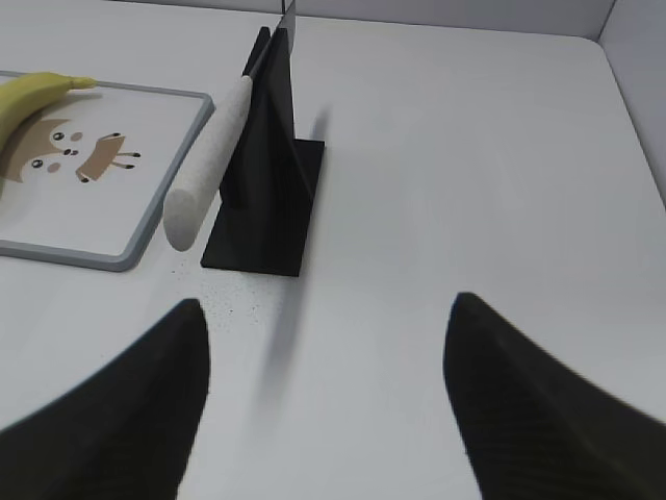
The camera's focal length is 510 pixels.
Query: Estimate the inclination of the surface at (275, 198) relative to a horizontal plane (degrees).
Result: 86°
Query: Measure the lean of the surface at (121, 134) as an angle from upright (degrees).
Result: 90°
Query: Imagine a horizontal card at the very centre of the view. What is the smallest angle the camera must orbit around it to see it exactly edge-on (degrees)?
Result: 53°
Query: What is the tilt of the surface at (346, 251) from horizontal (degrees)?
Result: 0°
